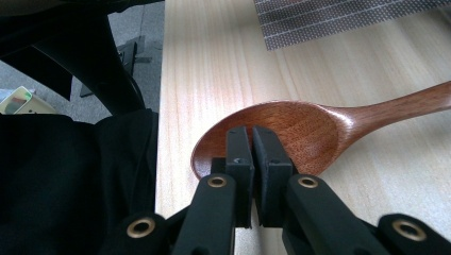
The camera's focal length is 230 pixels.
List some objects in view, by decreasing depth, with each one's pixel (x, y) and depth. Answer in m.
- beige plastic bin: [33, 104], 1.099 m
- gray woven placemat: [283, 22], 0.158 m

